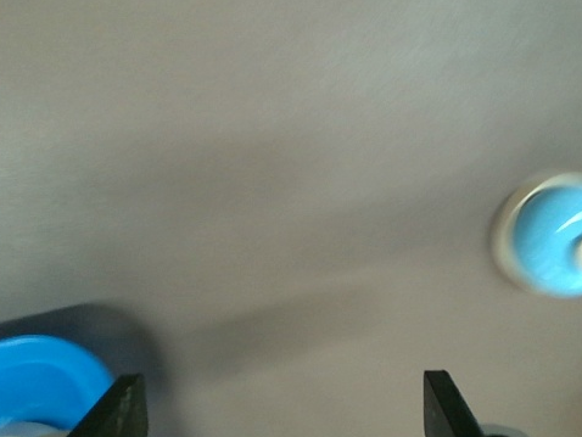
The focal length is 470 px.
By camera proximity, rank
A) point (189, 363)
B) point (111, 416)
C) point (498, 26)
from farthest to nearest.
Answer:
point (189, 363), point (498, 26), point (111, 416)

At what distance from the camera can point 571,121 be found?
24.4 cm

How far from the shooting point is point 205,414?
0.902ft

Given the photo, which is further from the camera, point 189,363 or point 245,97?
point 189,363

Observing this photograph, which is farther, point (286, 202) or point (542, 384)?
point (542, 384)

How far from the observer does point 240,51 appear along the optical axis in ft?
0.77

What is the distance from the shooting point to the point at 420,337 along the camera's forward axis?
268 mm

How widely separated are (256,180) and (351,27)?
91mm

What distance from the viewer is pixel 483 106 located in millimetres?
242

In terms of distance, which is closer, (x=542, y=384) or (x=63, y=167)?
(x=63, y=167)

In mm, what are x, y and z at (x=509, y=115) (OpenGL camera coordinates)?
(116, 55, -243)

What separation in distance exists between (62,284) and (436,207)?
8.03 inches

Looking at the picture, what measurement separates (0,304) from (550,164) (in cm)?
30.5

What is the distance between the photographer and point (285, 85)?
0.778 feet

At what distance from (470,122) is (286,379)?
17.5 cm

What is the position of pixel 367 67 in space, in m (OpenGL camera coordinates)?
(0.039, 0.077, -0.236)

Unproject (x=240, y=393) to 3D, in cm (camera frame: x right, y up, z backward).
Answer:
(-2.9, -10.0, -27.3)

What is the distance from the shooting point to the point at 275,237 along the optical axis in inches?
9.99

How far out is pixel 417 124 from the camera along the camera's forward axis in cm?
24.3

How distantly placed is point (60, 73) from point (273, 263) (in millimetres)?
142

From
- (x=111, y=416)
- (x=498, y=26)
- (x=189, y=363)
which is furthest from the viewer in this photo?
(x=189, y=363)

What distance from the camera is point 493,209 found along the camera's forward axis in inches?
9.98
